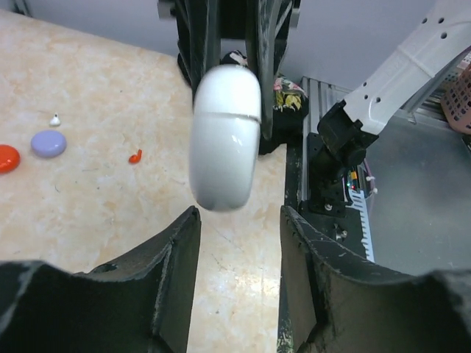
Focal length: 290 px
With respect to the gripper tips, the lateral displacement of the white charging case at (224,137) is 0.5 centimetres left.
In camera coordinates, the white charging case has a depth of 7.8 centimetres.
